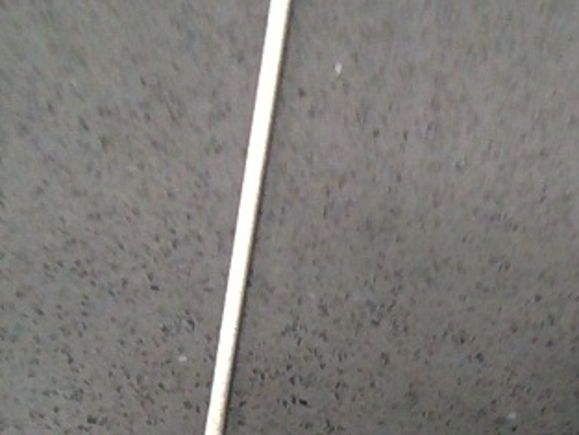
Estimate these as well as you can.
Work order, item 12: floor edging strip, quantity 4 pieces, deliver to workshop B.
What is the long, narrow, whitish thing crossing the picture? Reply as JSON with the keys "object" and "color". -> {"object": "thin rod or strip", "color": "off-white"}
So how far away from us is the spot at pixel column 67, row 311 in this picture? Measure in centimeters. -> 25.0
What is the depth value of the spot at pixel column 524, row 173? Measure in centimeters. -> 24.3
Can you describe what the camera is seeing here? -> A long, thin, pale strip or rod runs from the top edge to the bottom edge, leaning slightly. Behind it is a flat grey surface covered in dark specks, with a few light ones. The picture is a little blurry.
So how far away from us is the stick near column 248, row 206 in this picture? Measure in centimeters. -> 25.0
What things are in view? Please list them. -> A pale, thin rod-like strip and a speckled grey surface.
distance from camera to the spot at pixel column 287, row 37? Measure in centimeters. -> 27.0
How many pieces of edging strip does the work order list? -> 4 pieces
